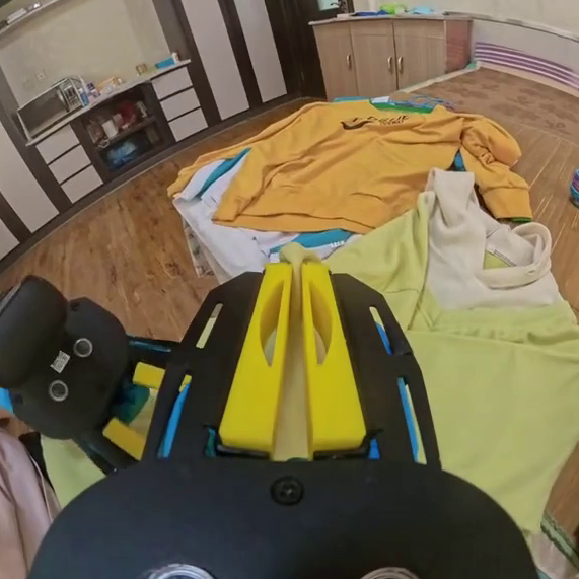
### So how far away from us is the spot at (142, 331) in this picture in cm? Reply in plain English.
The depth is 124 cm.

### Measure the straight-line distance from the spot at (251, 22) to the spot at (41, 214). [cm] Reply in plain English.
Roughly 297 cm.

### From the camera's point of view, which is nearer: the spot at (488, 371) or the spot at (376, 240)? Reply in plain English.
Should be the spot at (488, 371).

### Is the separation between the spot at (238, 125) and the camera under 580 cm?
Yes.

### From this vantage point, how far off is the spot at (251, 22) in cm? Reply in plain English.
It's about 216 cm away.

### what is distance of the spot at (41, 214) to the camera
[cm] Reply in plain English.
The camera is 212 cm from the spot at (41, 214).

